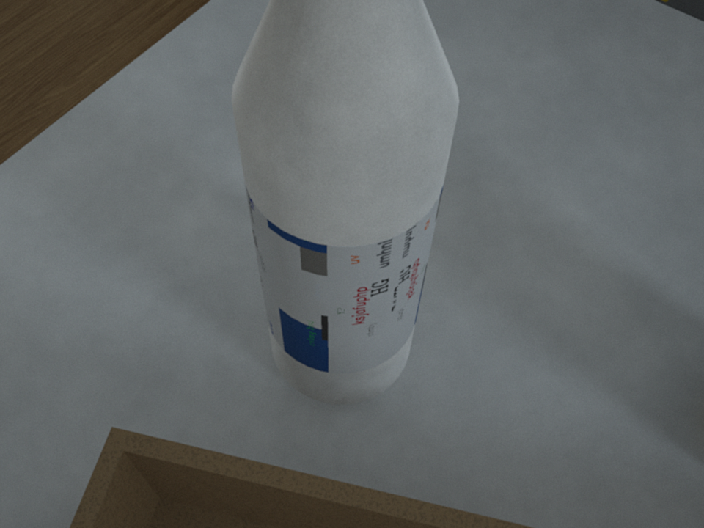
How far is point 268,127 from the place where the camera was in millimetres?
228

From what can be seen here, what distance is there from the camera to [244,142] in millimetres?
241

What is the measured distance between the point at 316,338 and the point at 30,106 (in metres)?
1.170

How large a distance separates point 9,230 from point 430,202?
290mm

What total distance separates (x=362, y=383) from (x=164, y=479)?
4.08 inches

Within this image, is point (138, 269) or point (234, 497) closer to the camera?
point (234, 497)

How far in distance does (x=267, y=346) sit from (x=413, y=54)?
225 mm

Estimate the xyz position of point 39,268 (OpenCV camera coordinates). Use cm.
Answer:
(-18.0, 0.3, 42.6)

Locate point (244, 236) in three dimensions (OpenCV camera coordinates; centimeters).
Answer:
(-6.4, -1.6, 44.1)

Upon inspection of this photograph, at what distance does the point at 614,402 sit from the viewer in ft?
1.281

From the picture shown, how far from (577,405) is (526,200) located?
13.4 cm

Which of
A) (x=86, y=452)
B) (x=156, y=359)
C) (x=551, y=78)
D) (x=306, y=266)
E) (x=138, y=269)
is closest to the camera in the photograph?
(x=306, y=266)

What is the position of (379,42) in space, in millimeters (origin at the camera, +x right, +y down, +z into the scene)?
(8, -61, 206)

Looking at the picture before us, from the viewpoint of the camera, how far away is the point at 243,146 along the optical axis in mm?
245

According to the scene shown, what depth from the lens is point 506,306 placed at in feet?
1.377

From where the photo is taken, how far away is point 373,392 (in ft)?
1.259

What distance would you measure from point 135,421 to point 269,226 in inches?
6.56

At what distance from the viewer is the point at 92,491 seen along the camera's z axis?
0.941ft

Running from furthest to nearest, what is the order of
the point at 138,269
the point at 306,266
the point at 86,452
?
the point at 138,269 → the point at 86,452 → the point at 306,266

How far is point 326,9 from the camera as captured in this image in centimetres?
20.0

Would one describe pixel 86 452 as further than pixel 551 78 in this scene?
No

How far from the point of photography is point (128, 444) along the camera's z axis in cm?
29.7

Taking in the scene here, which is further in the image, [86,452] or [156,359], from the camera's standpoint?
[156,359]
